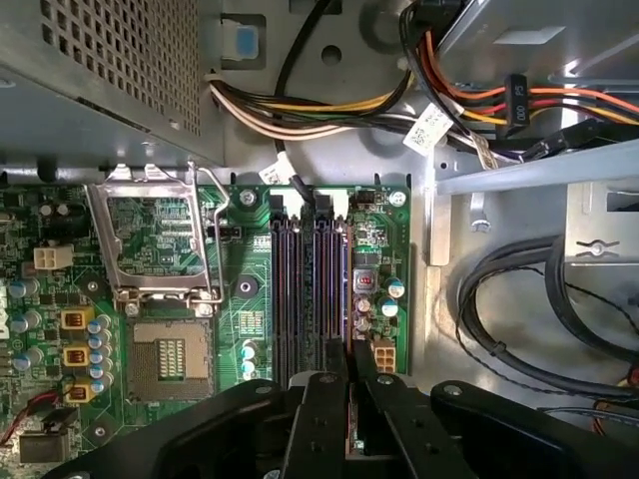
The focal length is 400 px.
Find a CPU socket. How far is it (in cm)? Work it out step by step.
Pixel: (170, 354)
Endpoints: (127, 360), (211, 360)
Size in the image = 211 - 127 = 84 px
True size ≈ 4.1 cm
Distance from the camera = focal length × true size / size in the image = 400 × 4.1 / 84 = 19.5 cm
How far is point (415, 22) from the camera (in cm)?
13.4
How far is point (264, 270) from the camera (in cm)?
19.2
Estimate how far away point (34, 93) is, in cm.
6.7
